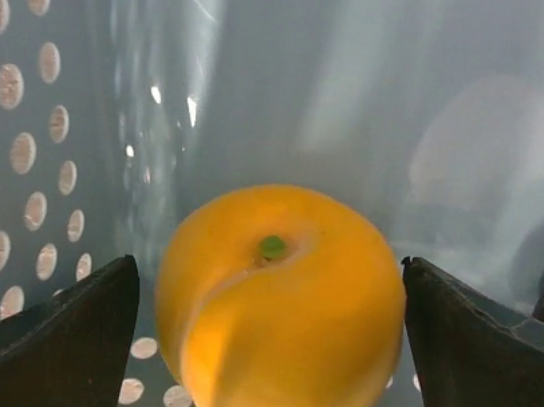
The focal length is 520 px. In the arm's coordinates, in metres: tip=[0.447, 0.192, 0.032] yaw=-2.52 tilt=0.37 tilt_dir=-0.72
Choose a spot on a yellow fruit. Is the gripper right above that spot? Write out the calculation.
Yellow fruit: at (278, 331)
Where the gripper would land: (268, 264)
Error right in the picture ≈ 0.006 m
Error up in the picture ≈ 0.013 m (measured in the arm's xy plane; from this camera angle, the point appears below the landing spot)
Picture right, in the arm's axes = (cos(yaw), sin(yaw)) = (cos(-2.52), sin(-2.52)) = (-0.813, -0.582)
Picture up, in the arm's axes = (-sin(yaw), cos(yaw)) = (0.582, -0.813)
Move = error right * picture right + error up * picture up = 0.006 * (-0.813, -0.582) + 0.013 * (0.582, -0.813) = (0.003, -0.014) m
Goal = tip + move = (0.447, 0.192) + (0.003, -0.014) = (0.450, 0.178) m
Distance to move = sqrt(0.003^2 + (-0.014)^2) = 0.014 m
Lined up (within 0.02 m)? 0.014 < 0.02, so yes
